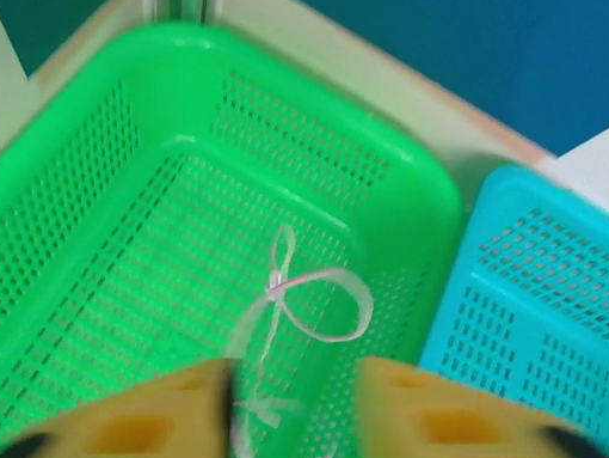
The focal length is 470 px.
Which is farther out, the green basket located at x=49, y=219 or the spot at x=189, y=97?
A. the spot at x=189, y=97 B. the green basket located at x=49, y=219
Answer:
A
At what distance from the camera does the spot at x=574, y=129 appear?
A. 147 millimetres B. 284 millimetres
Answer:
B
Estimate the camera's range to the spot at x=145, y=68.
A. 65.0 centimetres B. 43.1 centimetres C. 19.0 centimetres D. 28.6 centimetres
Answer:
D
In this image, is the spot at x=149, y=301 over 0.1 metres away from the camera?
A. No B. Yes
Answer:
B
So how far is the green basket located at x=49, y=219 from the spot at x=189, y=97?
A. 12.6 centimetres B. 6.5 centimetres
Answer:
A
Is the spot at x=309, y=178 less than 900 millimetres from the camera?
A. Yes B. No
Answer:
A
